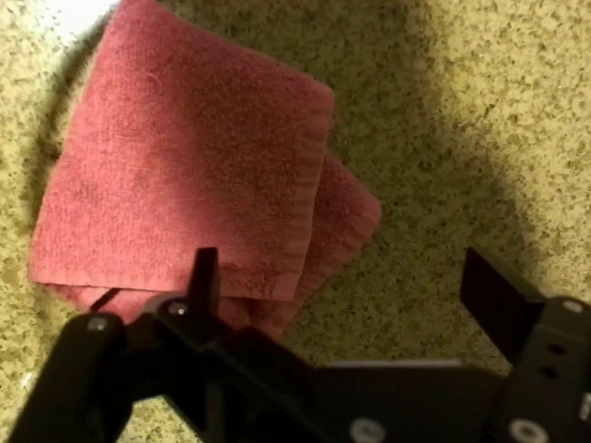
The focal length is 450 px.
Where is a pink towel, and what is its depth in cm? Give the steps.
Location: (183, 160)
Edge pixels: (65, 132), (355, 252)
Apparent span = √((355 - 65)² + (252 - 132)²) = 314 px
Actual span ≈ 15.4 cm
Distance = focal length × actual span / apparent span = 450 × 15.4 / 314 = 22.1 cm
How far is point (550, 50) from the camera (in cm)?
26.6
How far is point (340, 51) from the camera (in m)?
0.25
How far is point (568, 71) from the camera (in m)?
0.27
